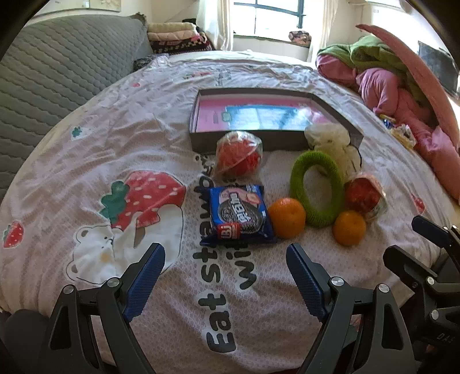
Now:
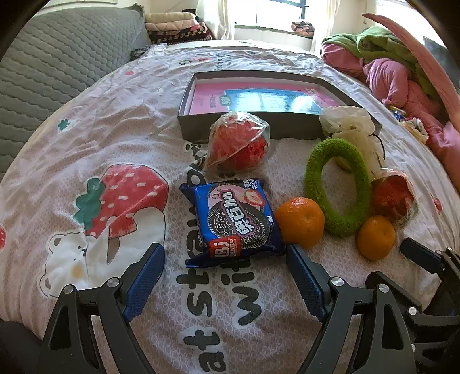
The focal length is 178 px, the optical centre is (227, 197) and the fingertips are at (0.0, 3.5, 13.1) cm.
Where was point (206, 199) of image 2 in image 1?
[217, 197]
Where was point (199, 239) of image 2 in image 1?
[210, 225]
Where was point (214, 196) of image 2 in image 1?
[223, 195]
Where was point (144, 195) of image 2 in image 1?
[165, 195]
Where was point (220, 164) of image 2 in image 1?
[225, 172]
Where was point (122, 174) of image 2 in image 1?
[145, 179]
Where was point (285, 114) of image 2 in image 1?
[275, 131]
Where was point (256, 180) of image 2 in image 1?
[256, 185]
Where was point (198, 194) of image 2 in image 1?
[212, 194]
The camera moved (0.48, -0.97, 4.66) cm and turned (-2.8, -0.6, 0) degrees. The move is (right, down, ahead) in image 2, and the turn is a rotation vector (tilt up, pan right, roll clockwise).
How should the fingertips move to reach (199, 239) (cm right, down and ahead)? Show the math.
Same point in image 1: (210, 225)
Lens distortion: small
Corrected for the turn = (210, 225) rotated by (2.8, 0.6, 0) degrees = (212, 216)
Disparity in y = 216 − 239 = -23 px
Pixels from centre = 216 − 197 = 19 px
Depth = (focal length × move down − pixels from centre × move ahead) / disparity = (178 × (-0.97) − 19 × 4.66) / (-23) = (-172.66 − 88.54) / (-23) = -261.2 / (-23) = 11.4 cm
Right of the camera = (x − centre x) × depth / focal length = (199 − 227) × 11.4 / 178 = -1.8 cm
Down from the camera = (y − centre y) × depth / focal length = (239 − 197) × 11.4 / 178 = 2.7 cm
From the fingertips = (right, down, depth) − fingertips = (-1.8, 2.7, 11.4) − (0.0, 3.5, 13.1) = (-1.8, -0.8, -1.7) cm
If I closed now, would that point be between the fingertips? maybe
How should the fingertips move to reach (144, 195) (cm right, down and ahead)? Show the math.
Same point in image 1: (165, 195)
Lens distortion: too large to triangulate
Estimated depth ≈ 13.6 cm
Right of the camera ≈ -6.8 cm
Down from the camera ≈ -0.2 cm
From the fingertips = (right, down, depth) − fingertips = (-6.8, -0.2, 13.6) − (0.0, 3.5, 13.1) = (-6.8, -3.7, 0.5) cm
If I closed now, would that point be between the fingertips? no
